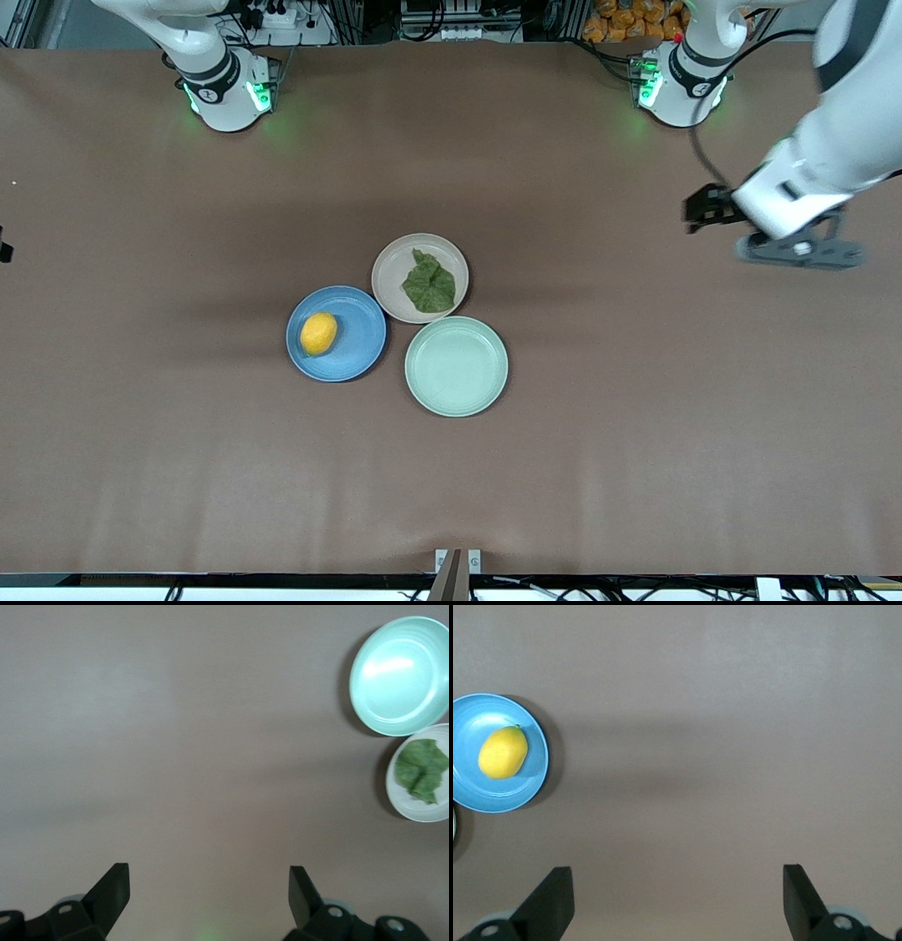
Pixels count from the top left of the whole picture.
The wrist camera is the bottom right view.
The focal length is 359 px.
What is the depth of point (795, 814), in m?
0.615
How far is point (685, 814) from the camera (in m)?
0.620
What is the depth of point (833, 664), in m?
0.578
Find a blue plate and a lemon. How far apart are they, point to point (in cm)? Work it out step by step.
Blue plate: at (460, 726), depth ~ 59.5 cm
Lemon: at (502, 753), depth ~ 54.2 cm
Difference in the image plane ~ 11.0 cm
Depth difference = 59.5 - 54.2 = 5.3 cm
Straight-line distance = sqrt(difference in the image plane**2 + depth difference**2) = sqrt(11.0**2 + 5.3**2) = 12.2 cm
